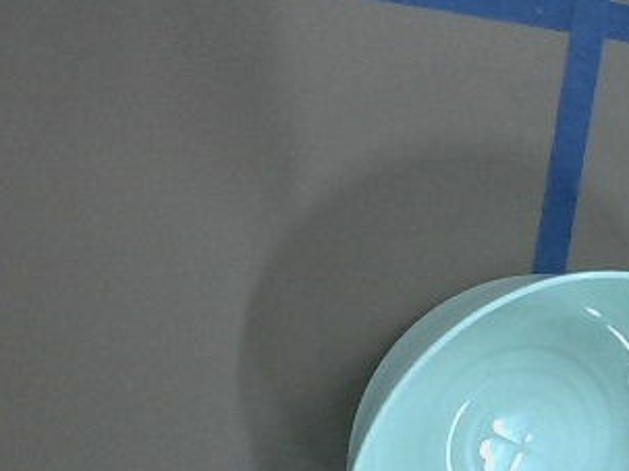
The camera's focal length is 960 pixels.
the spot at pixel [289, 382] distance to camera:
25.8 centimetres
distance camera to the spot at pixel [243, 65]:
24.0 centimetres
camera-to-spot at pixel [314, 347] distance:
25.7 centimetres
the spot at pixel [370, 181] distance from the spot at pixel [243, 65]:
4.4 centimetres
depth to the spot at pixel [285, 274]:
25.2 centimetres
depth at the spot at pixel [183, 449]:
25.7 centimetres
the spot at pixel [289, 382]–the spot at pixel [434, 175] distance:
6.7 centimetres
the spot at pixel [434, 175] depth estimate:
25.3 centimetres
